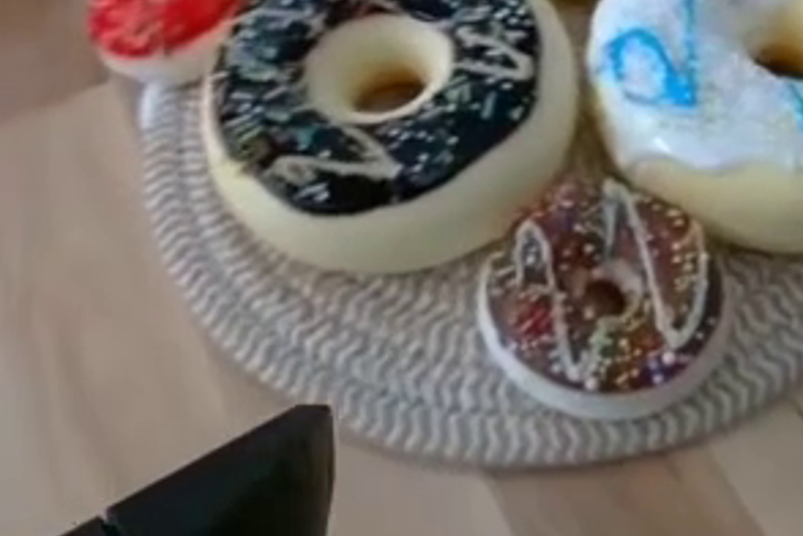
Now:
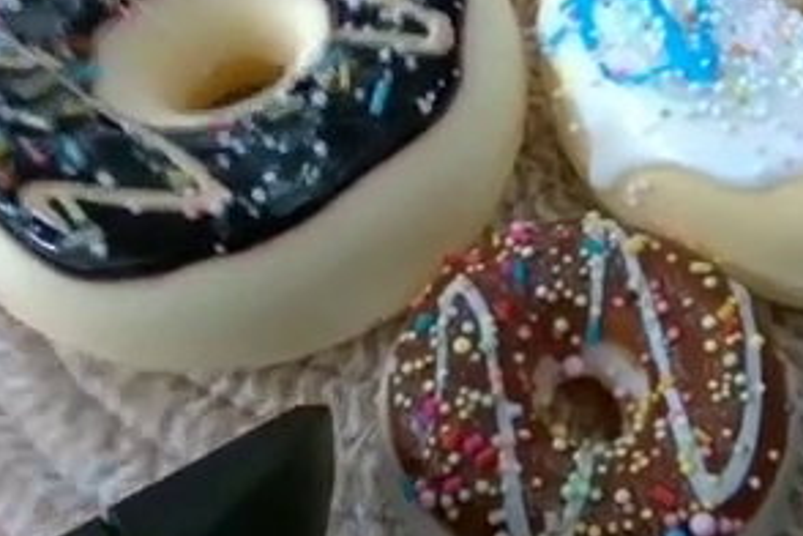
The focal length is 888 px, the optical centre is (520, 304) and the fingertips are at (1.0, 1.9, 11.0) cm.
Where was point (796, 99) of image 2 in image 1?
[741, 120]
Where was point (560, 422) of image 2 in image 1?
[589, 304]
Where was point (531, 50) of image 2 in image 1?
[580, 65]
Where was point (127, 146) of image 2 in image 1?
[335, 134]
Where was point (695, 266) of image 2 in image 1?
[670, 212]
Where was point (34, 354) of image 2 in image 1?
[255, 259]
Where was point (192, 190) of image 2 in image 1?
[376, 163]
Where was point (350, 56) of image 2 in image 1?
[469, 80]
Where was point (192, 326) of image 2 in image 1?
[372, 245]
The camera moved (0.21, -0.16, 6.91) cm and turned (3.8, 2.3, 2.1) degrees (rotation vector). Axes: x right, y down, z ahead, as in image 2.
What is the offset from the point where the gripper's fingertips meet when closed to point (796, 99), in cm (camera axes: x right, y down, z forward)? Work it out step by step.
Match in image 1: (741, 120)
Lens distortion: small
Without the rotation = (741, 120) rotated by (-3.8, -2.3, -2.1) degrees = (696, 175)
Shift in x = 696 − 796 = -100 px
Pixels from centre = 696 − 520 = 176 px
Depth = (focal length × move right − pixels from centre × move ahead) ÷ shift = (888 × 0.21 − 176 × 6.91) ÷ (-100) = (186.48 − 1216.16) ÷ (-100) = -1029.68 ÷ (-100) = 10.3 cm
Right of the camera = (x − centre x) × depth ÷ focal length = (796 − 520) × 10.3 ÷ 888 = 3.2 cm
Down from the camera = (y − centre y) × depth ÷ focal length = (99 − 304) × 10.3 ÷ 888 = -2.4 cm
Offset = (right, down, depth) − fingertips = (3.2, -2.4, 10.3) − (1.0, 1.9, 11.0) = (2.2, -4.3, -0.7) cm
Between the fingers? no
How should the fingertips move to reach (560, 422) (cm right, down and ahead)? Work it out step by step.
Match in image 1: (589, 304)
Lens distortion: small
Without the rotation = (589, 304) rotated by (-3.8, -2.3, -2.1) degrees = (554, 361)
Shift in y = 361 − 422 = -61 px
Pixels from centre = 361 − 304 = 57 px
Depth = (focal length × move down − pixels from centre × move ahead) ÷ shift = (888 × (-0.16) − 57 × 6.91) ÷ (-61) = (-142.08 − 393.87) ÷ (-61) = -535.95 ÷ (-61) = 8.8 cm
Right of the camera = (x − centre x) × depth ÷ focal length = (560 − 520) × 8.8 ÷ 888 = 0.4 cm
Down from the camera = (y − centre y) × depth ÷ focal length = (422 − 304) × 8.8 ÷ 888 = 1.2 cm
Offset = (right, down, depth) − fingertips = (0.4, 1.2, 8.8) − (1.0, 1.9, 11.0) = (-0.6, -0.7, -2.2) cm
Between the fingers? maybe
